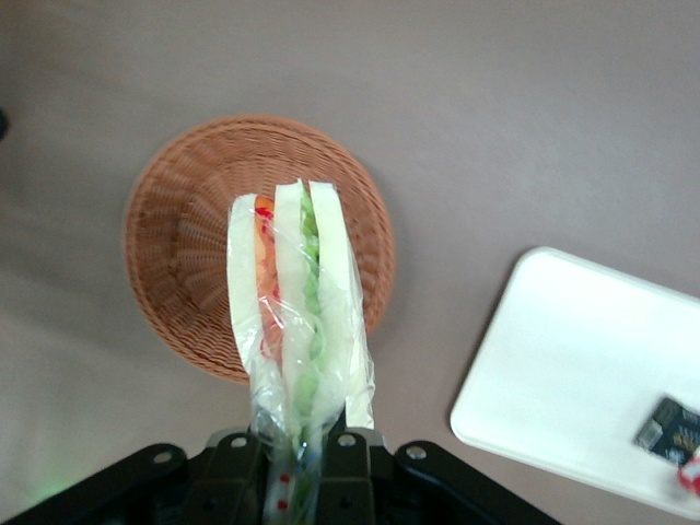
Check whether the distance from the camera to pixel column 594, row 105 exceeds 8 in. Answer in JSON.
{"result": true}

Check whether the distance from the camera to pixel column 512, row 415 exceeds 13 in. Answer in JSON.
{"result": true}

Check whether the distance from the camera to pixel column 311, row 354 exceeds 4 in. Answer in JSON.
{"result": true}

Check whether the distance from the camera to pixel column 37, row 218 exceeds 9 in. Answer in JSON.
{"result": true}

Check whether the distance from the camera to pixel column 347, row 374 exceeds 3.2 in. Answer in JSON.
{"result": true}

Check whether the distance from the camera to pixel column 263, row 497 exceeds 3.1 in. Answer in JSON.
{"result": true}

